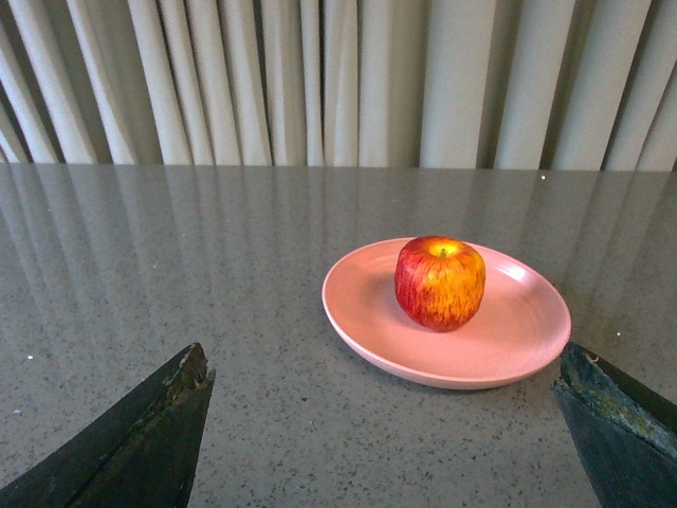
the apple width = 67 millimetres.
